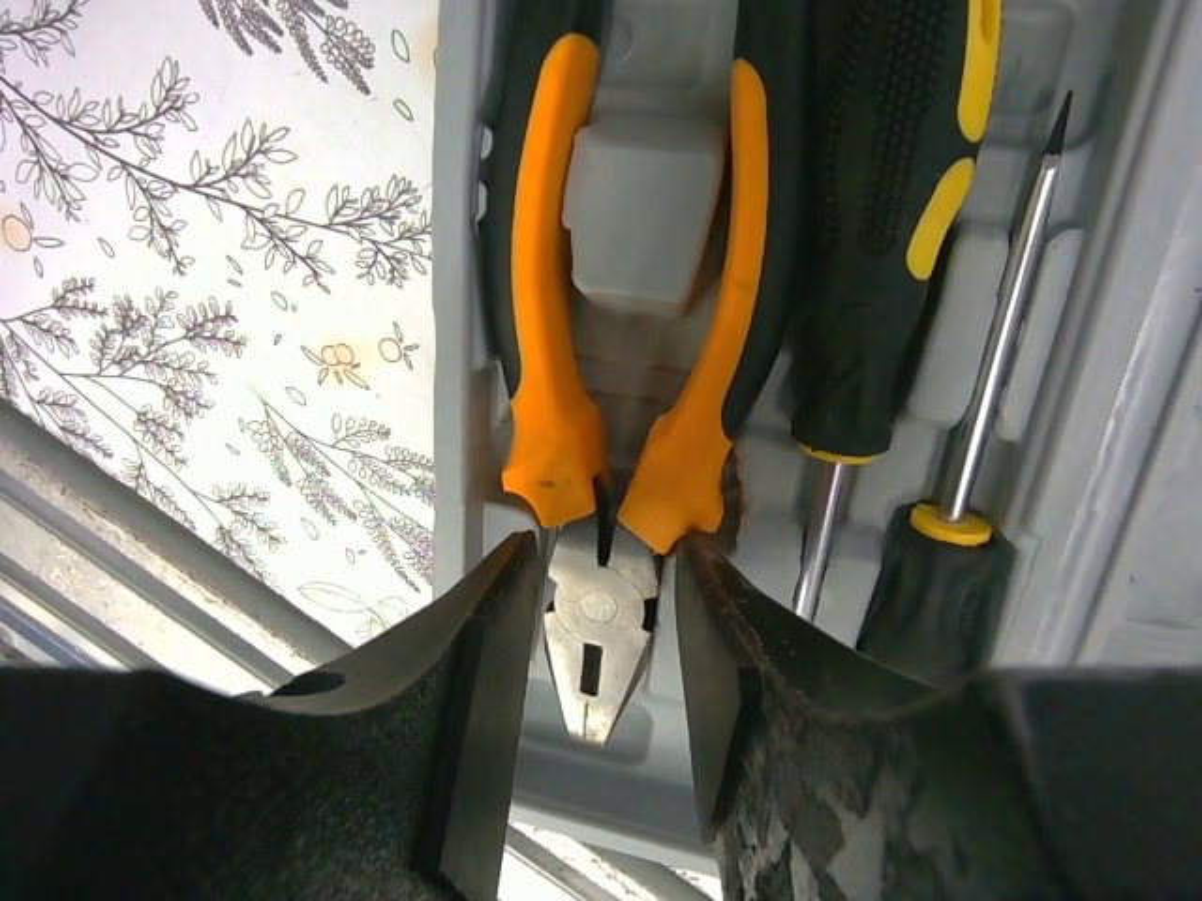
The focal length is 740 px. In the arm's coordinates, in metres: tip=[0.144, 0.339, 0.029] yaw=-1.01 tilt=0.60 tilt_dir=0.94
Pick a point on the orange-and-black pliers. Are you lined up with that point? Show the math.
Orange-and-black pliers: pixel (598, 629)
Going straight down, the gripper lands at: (611, 538)
Offset right in the image ≈ -0.002 m
Offset up in the image ≈ -0.022 m
Image right, in the arm's axes = (cos(yaw), sin(yaw)) = (cos(-1.01), sin(-1.01)) = (0.532, -0.847)
Image up, in the arm's axes = (-sin(yaw), cos(yaw)) = (0.847, 0.532)
Move = offset right × image right + offset up × image up = -0.002 × (0.532, -0.847) + (-0.022) × (0.847, 0.532) = (-0.020, -0.010) m
Goal = tip + move = (0.144, 0.339) + (-0.020, -0.010) = (0.124, 0.329) m
Length of the move = √((-0.020)² + (-0.010)²) = 0.022 m
Lined up (within 0.02 m)? 0.022 ≥ 0.02, so no
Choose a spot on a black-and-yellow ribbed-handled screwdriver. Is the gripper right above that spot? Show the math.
Black-and-yellow ribbed-handled screwdriver: pixel (945, 567)
Going straight down, the gripper lands at: (611, 538)
Offset right in the image ≈ 0.066 m
Offset up in the image ≈ 0.001 m
Image right, in the arm's axes = (cos(yaw), sin(yaw)) = (cos(-1.01), sin(-1.01)) = (0.532, -0.847)
Image up, in the arm's axes = (-sin(yaw), cos(yaw)) = (0.847, 0.532)
Move = offset right × image right + offset up × image up = 0.066 × (0.532, -0.847) + 0.001 × (0.847, 0.532) = (0.036, -0.055) m
Goal = tip + move = (0.144, 0.339) + (0.036, -0.055) = (0.180, 0.284) m
Length of the move = √(0.036² + (-0.055)²) = 0.066 m
Lined up (within 0.02 m)? 0.066 ≥ 0.02, so no
